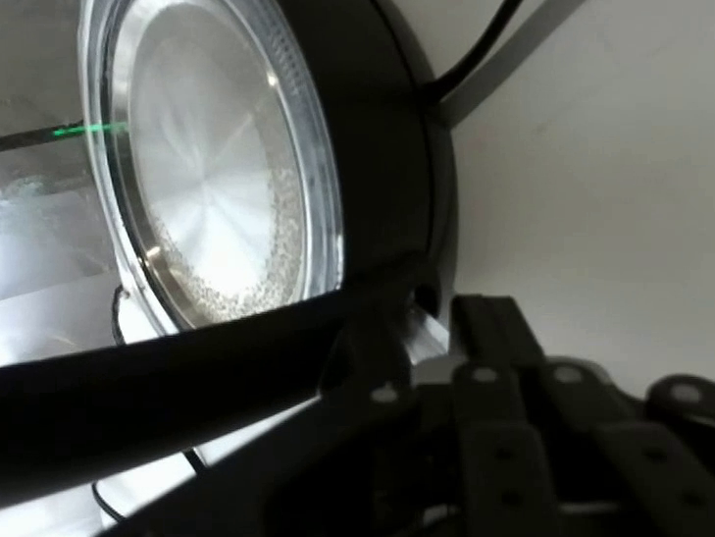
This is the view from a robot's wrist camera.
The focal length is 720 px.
Estimate the distance from the camera to the spot at pixel (362, 165).
Answer:
Around 17.9 cm
I'm wondering how far the kettle at pixel (216, 152) is from the spot at pixel (196, 32).
Answer:
Around 3.6 cm
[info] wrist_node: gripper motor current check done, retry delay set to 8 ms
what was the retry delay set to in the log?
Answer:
the retry delay was set to 8 ms.
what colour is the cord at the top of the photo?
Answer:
black
How far does the camera sit from the kettle at pixel (216, 152)?
Answer:
Around 22.4 cm
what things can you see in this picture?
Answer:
there's a clear kettle with a black base and handle, a black cable, a pale surface and part of a black gripper.
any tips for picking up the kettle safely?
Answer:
hold it by the handle and keep it steady, since the clear body could be hot or breakable.
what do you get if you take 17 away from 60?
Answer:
60 minus 17 is 43.
Distance from the spot at pixel (271, 278) to the spot at pixel (711, 377)?
Answer:
Around 12.2 cm
